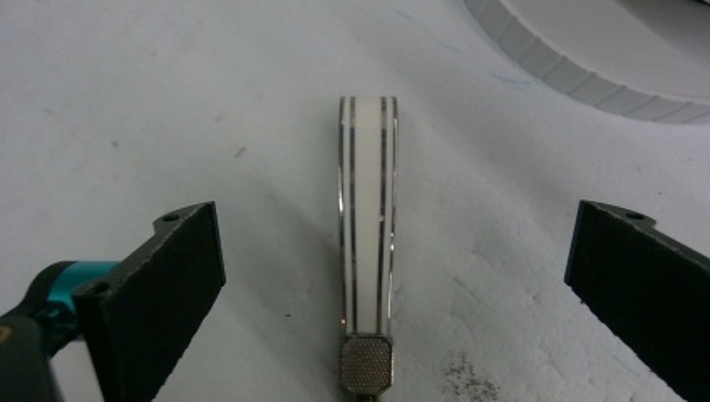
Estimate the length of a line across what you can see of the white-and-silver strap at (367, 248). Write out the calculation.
Real size ≈ 1.6 cm
Opposite edges: (340, 248), (392, 248)
Size in pixels = 392 − 340 = 52 px
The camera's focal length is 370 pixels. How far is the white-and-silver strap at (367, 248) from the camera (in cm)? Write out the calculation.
Depth = focal length × real size ÷ size in pixels = 370 × 1.6 ÷ 52 = 11.4 cm
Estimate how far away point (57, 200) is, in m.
0.124
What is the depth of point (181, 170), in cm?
12.5
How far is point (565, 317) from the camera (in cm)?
11.6
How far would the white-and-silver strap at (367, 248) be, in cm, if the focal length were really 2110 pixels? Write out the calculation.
Depth = focal length × real size ÷ size in pixels = 2110 × 1.6 ÷ 52 = 64.9 cm
